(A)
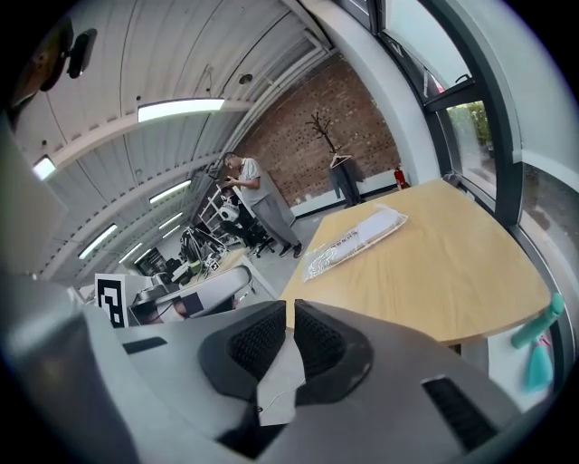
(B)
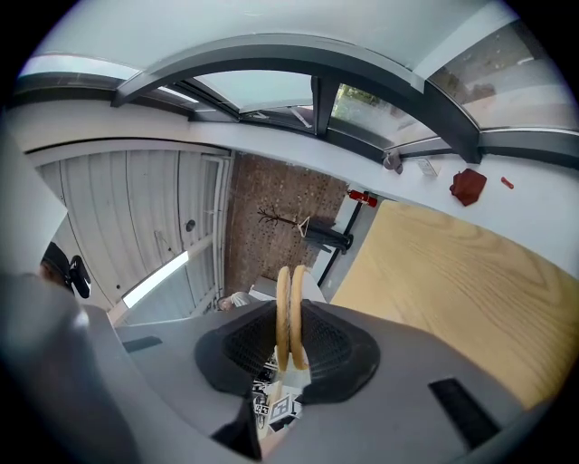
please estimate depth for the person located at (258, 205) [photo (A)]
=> Approximately 1.73 m
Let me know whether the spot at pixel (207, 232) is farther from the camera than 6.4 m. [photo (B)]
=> No
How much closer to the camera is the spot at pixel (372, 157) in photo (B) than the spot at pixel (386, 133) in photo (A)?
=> 0.58 m
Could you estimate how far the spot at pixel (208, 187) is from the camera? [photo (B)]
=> Approximately 2.46 m
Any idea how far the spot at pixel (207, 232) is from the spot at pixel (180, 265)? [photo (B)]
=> Approximately 1.26 m
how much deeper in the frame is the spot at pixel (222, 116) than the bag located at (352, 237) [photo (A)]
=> Approximately 1.73 m
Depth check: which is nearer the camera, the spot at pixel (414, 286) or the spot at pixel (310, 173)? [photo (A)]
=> The spot at pixel (414, 286)
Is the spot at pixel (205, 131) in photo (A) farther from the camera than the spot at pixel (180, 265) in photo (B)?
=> Yes
